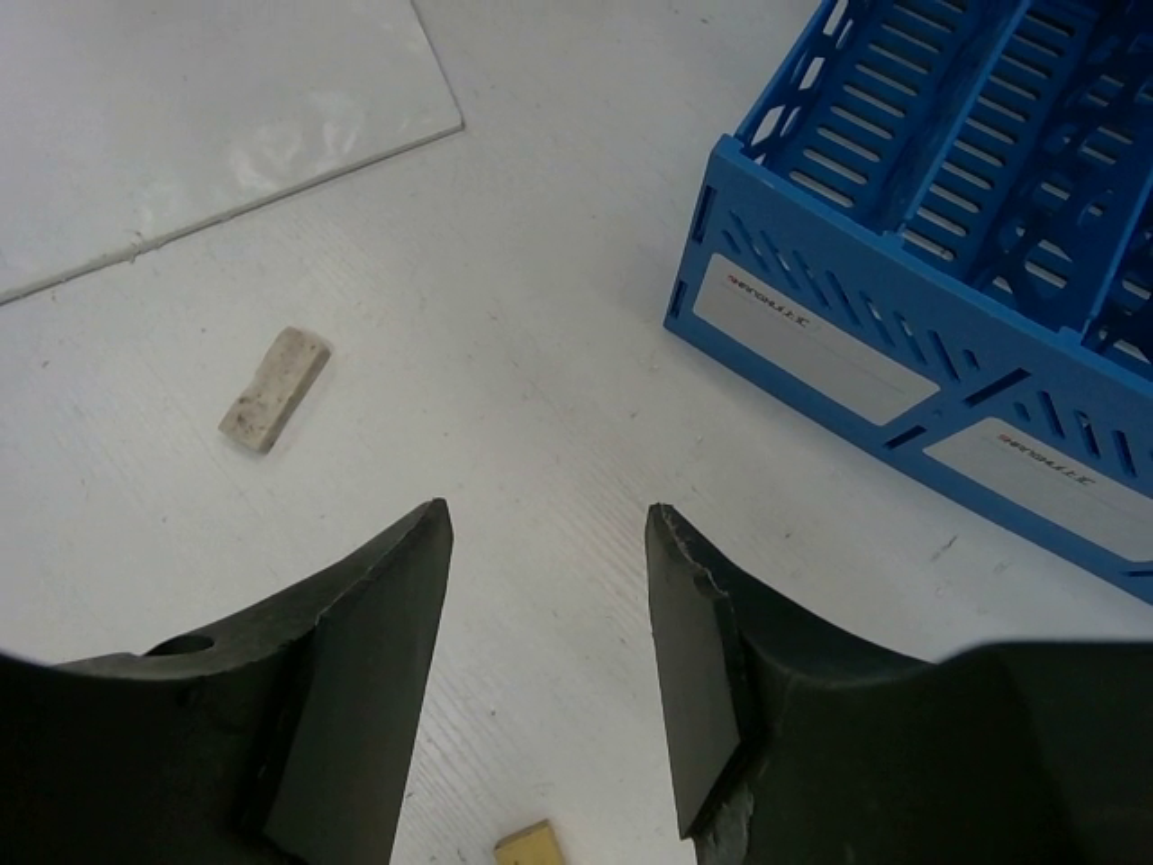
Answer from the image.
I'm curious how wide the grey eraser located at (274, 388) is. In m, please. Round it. 0.02 metres.
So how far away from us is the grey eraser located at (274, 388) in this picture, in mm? 300 millimetres.
